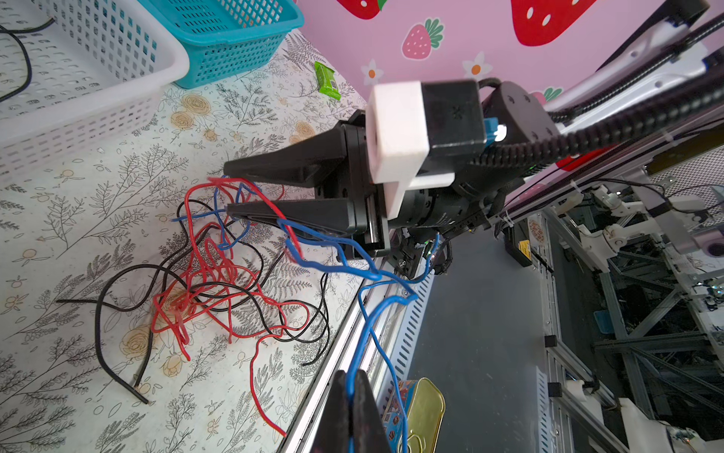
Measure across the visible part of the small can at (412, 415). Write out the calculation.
Actual size ~ 7.2 cm
Edge pixels: (386, 408), (441, 423)
Apparent size = sqrt((441 - 386)**2 + (423 - 408)**2) = 57 px
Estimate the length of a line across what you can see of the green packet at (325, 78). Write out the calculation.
Actual size ~ 7.8 cm
Edge pixels: (321, 63), (330, 96)
Apparent size = sqrt((330 - 321)**2 + (96 - 63)**2) = 34 px
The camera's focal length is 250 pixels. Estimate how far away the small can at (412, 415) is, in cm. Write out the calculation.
Depth = focal length * actual size / apparent size = 250 * 7.2 / 57 = 31.6 cm
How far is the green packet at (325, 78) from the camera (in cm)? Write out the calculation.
Depth = focal length * actual size / apparent size = 250 * 7.8 / 34 = 57.4 cm
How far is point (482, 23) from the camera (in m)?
0.51
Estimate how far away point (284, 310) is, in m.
0.34
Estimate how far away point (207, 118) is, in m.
0.39
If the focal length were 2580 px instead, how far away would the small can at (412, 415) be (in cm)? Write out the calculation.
Depth = focal length * actual size / apparent size = 2580 * 7.2 / 57 = 325.9 cm
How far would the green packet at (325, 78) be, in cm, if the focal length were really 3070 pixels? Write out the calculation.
Depth = focal length * actual size / apparent size = 3070 * 7.8 / 34 = 704.3 cm
